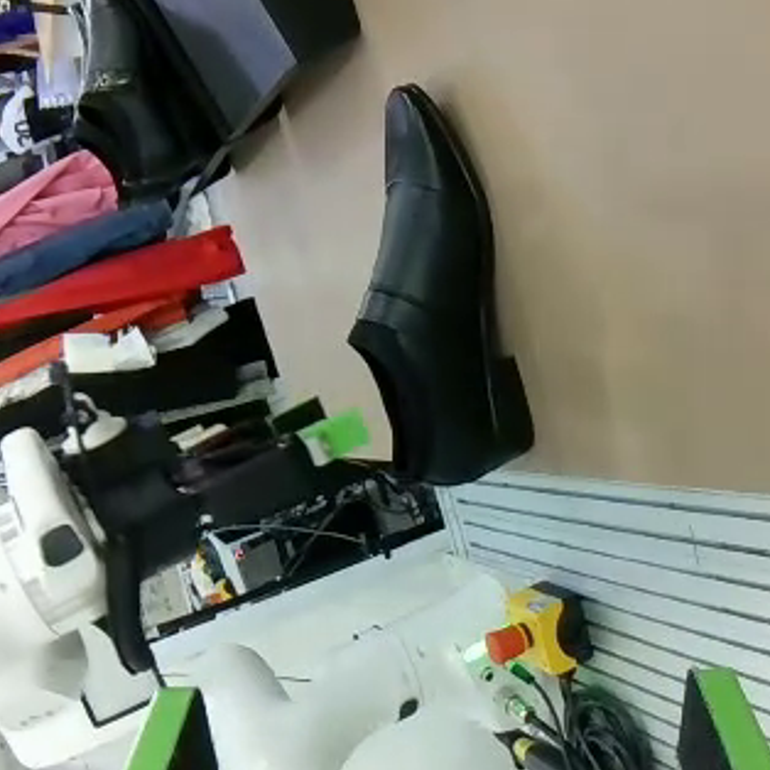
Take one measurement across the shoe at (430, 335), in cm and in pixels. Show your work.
Physical size ≈ 26.1 cm
Endpoints: (385, 112), (461, 482)
Apparent size = √((461 − 385)² + (482 − 112)²) = 378 px
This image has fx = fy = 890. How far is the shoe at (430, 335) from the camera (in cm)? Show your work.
Depth = focal length × physical size ÷ apparent size = 890 × 26.1 ÷ 378 = 61.5 cm
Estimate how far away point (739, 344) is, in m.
0.416
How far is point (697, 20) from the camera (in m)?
0.362
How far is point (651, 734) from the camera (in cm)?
89.4
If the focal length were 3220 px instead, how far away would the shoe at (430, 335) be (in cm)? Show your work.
Depth = focal length × physical size ÷ apparent size = 3220 × 26.1 ÷ 378 = 222.3 cm
